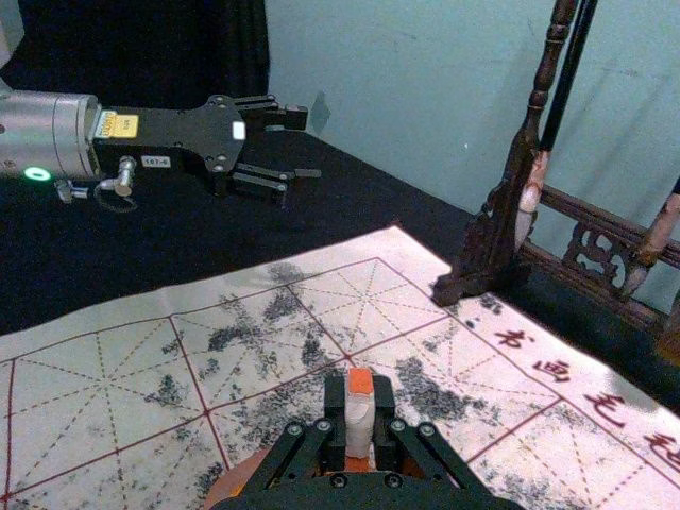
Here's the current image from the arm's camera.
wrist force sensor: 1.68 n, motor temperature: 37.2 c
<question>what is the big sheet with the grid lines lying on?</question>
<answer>a black cloth</answer>
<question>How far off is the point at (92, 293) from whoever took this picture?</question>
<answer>0.340m.</answer>
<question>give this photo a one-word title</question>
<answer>calligraphy</answer>
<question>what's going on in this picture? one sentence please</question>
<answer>a gripper holds something white and orange over a grid-marked practice sheet with dark smudges, with another robot arm at the left and brushes hanging from a dark wooden stand at the right.</answer>
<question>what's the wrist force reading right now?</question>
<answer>1.68 n</answer>
